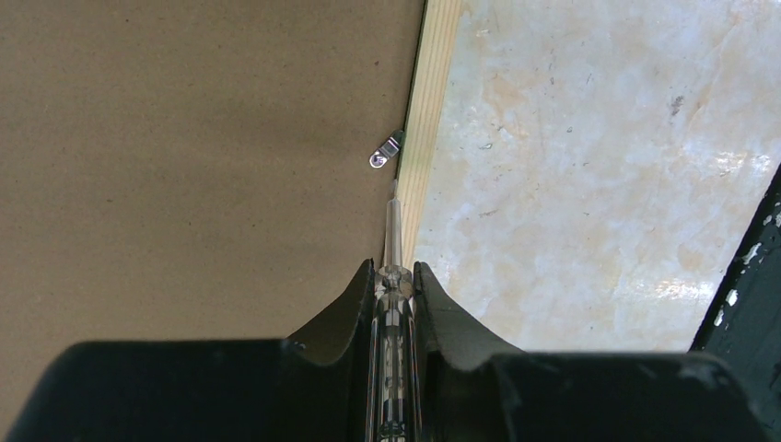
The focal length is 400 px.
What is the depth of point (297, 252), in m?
0.22
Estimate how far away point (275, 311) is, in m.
0.23
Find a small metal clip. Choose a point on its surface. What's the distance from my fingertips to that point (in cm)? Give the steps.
Where the fingertips would meet: at (397, 272), depth ≈ 14.9 cm
Small metal clip: at (386, 152), depth ≈ 20.4 cm
Ahead = object depth - fingertip depth = 20.4 - 14.9 = 5.5 cm
Right of the fingertips ≈ -0.5 cm
Down from the fingertips ≈ -5.4 cm
Distance = √(ahead² + right² + down²) = √(5.5² + (-0.5)² + (-5.4)²) = 7.7 cm
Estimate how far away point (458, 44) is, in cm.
19.9
